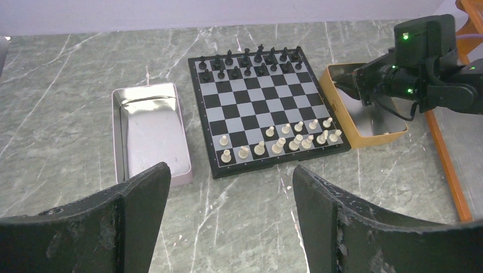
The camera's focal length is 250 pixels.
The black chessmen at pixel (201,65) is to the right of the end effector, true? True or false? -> False.
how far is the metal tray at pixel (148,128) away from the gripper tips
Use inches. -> 14.6 inches.
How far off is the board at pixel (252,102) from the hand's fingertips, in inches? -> 14.9 inches.
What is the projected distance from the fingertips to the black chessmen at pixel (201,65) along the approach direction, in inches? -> 15.1 inches.
